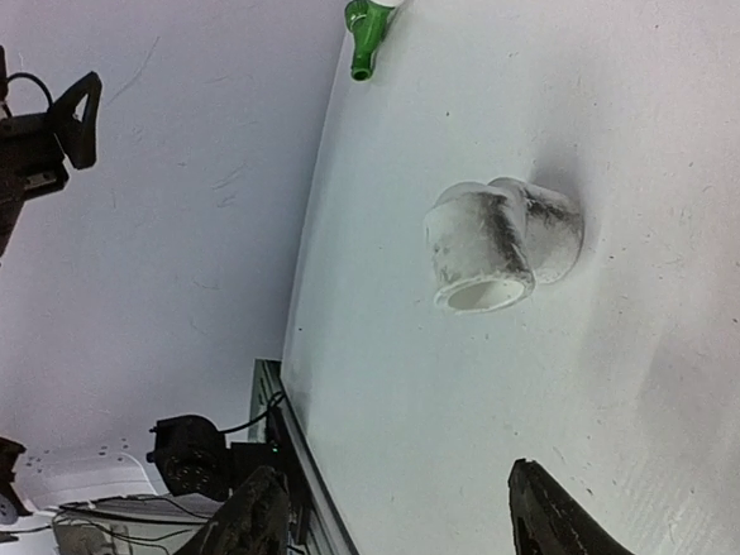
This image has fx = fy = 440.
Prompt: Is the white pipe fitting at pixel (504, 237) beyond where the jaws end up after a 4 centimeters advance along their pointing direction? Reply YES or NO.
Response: YES.

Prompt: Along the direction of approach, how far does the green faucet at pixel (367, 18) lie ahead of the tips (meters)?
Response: 0.357 meters.

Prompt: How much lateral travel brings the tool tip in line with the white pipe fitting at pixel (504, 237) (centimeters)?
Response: 3.1 centimeters right.

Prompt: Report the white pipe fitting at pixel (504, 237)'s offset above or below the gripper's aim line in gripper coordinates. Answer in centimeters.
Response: 3.8 centimeters up.

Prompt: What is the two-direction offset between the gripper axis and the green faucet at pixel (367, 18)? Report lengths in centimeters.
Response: 2.7 centimeters left and 13.5 centimeters up.

